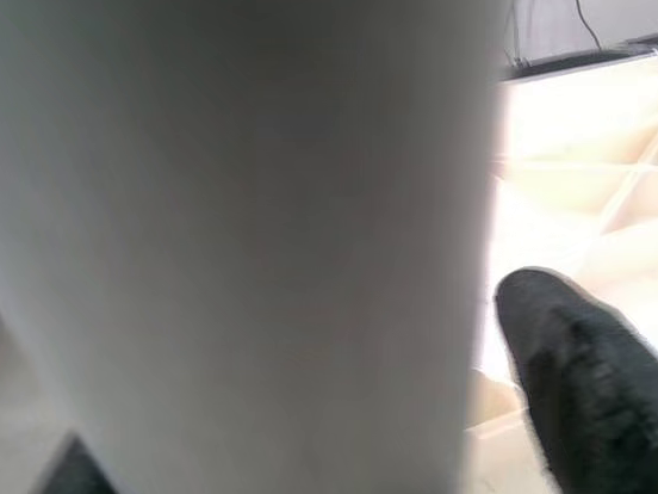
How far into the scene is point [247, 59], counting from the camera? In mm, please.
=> 41 millimetres
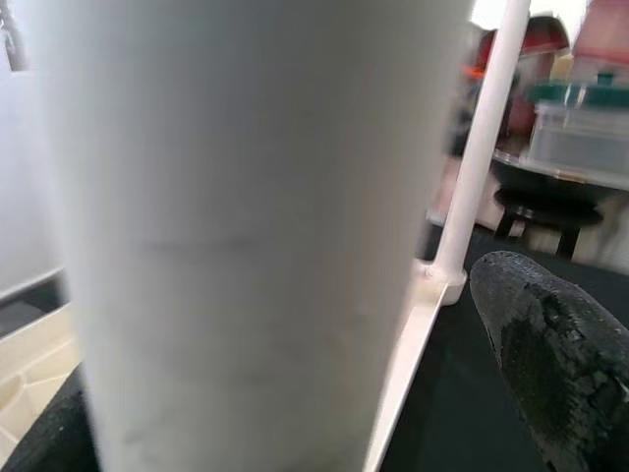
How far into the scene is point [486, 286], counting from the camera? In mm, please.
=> 88 millimetres
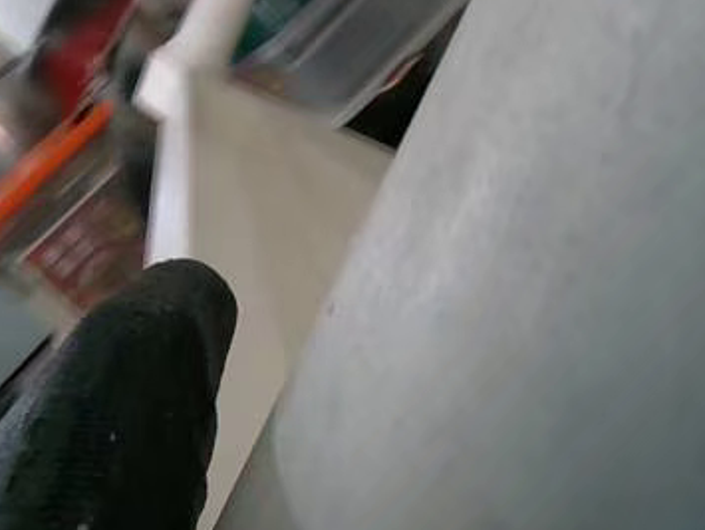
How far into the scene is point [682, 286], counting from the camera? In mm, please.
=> 53 millimetres
